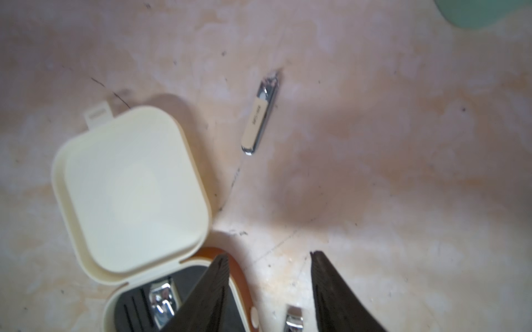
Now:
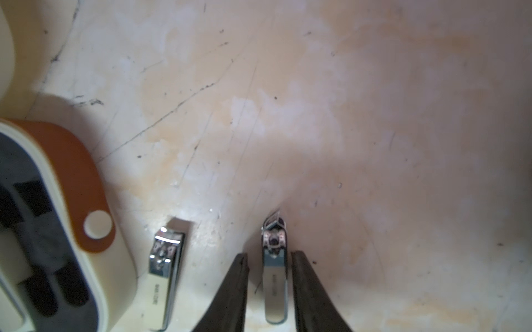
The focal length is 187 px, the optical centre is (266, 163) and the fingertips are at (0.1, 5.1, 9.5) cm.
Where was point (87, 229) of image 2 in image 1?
[253, 323]
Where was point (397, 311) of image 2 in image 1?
out of view
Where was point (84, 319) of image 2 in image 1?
out of view
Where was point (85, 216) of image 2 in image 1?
[250, 314]
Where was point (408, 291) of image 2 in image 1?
out of view
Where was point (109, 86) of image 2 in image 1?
[251, 223]
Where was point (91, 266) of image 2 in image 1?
out of view
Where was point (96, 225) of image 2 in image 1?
[255, 318]
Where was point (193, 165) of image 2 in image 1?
[304, 270]
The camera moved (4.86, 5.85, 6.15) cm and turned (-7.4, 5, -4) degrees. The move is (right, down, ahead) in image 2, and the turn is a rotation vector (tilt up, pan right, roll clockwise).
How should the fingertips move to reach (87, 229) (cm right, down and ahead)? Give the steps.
Same point in image 1: (253, 323)
Lens distortion: small
With the camera's turn undone = (253, 323) rotated by (7.4, -5, 4) degrees = (229, 285)
Shift in x = 229 − 87 = 142 px
Pixels from centre = 229 − 266 = -37 px
Depth = (focal length × move right − pixels from centre × move ahead) / shift = (187 × 4.86 − (-37) × 6.15) / 142 = (908.82 − (-227.55)) / 142 = 1136.37 / 142 = 8.0 cm
Right of the camera = (x − centre x) × depth / focal length = (87 − 266) × 8.0 / 187 = -7.7 cm
Down from the camera = (y − centre y) × depth / focal length = (229 − 163) × 8.0 / 187 = 2.8 cm
Offset = (right, down, depth) − fingertips = (-7.7, 2.8, 8.0) − (0.1, 5.1, 9.5) = (-7.8, -2.3, -1.5) cm
Would closing now pinch that exact spot? no
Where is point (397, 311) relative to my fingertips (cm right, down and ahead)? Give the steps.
Same point in image 1: out of view, so can't triangulate
Estimated depth ≈ 10.3 cm
Right of the camera ≈ 7.2 cm
Down from the camera ≈ 7.6 cm
Offset = (right, down, depth) − fingertips = (7.2, 7.6, 10.3) − (0.1, 5.1, 9.5) = (7.1, 2.5, 0.8) cm
Would closing now pinch that exact spot? no
